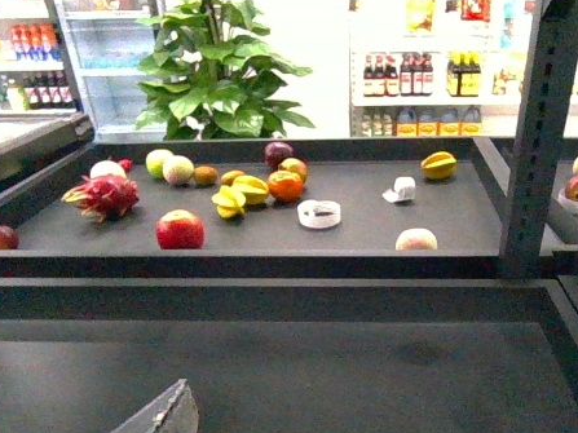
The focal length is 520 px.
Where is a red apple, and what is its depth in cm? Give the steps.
Location: (180, 232)
Edges: (155, 229), (203, 229)
Span in pixels = 203 - 155 = 48 px
True span ~ 10.2 cm
Distance from the camera = focal length * true span / span in pixels = 520 * 10.2 / 48 = 110.5 cm
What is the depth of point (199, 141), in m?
1.781
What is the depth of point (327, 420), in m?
0.701
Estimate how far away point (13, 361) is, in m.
0.806
